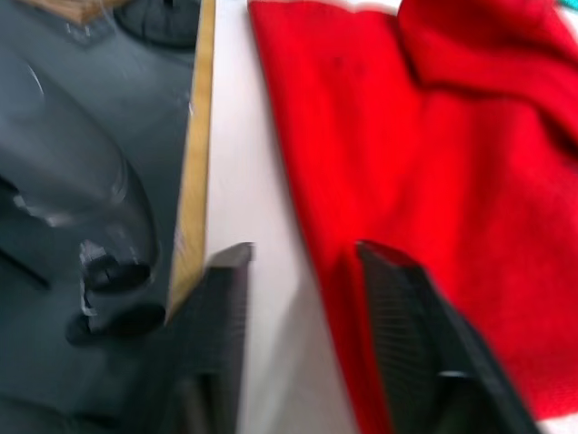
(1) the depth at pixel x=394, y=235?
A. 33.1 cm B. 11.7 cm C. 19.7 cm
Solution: B
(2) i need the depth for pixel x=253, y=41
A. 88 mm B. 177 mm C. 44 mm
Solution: B
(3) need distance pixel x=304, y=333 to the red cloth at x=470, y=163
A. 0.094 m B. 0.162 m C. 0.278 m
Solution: A
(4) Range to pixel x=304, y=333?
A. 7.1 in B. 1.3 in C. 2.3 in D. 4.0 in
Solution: D
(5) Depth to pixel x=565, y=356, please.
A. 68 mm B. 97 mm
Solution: B
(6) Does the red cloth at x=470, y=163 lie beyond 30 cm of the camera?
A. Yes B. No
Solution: B
